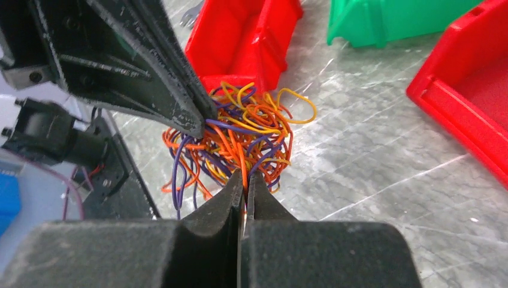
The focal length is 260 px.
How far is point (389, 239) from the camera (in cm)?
3.2
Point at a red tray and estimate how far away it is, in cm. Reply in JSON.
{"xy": [242, 32], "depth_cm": 42.5}
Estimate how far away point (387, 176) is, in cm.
24.8
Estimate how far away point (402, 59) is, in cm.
28.2
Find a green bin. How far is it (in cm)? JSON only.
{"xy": [371, 22], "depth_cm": 26.0}
